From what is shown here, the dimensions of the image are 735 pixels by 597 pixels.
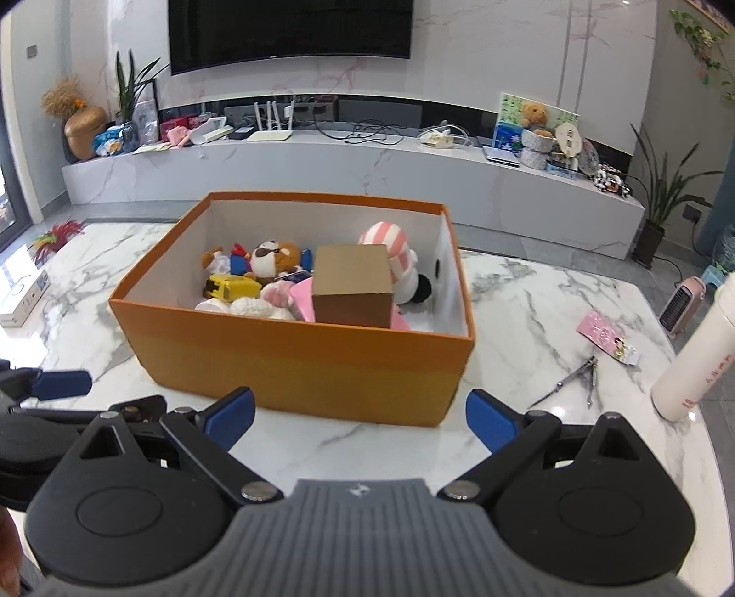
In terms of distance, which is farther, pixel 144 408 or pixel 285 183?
pixel 285 183

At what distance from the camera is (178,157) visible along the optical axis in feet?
4.661

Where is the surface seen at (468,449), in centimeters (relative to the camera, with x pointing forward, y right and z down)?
(27.7, 9.4, 12.3)

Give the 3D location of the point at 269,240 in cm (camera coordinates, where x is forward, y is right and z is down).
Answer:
(39.0, -10.9, -8.1)

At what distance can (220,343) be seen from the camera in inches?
9.61

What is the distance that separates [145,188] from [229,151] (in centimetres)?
63.0

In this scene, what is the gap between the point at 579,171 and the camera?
1.285 meters

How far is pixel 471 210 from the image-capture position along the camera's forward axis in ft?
4.581

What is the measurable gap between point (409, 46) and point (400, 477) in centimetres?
148.8

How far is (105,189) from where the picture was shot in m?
1.595

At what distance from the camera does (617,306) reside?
437 mm

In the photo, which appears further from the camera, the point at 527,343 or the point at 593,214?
the point at 593,214

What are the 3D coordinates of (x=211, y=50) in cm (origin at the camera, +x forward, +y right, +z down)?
(116.5, -71.5, -122.6)

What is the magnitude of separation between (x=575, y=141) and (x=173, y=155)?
6.337 feet

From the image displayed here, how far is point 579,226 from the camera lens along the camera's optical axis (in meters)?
1.315

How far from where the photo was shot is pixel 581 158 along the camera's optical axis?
1257mm

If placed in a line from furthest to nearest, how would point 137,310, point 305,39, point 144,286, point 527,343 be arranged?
point 305,39
point 527,343
point 144,286
point 137,310

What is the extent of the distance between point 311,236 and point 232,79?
1.536 metres

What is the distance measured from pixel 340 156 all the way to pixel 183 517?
1463mm

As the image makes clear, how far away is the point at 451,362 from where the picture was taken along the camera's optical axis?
0.232m

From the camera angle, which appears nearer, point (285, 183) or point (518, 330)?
point (518, 330)

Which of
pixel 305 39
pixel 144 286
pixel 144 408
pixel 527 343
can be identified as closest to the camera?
pixel 144 408

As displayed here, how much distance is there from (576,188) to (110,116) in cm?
264.7
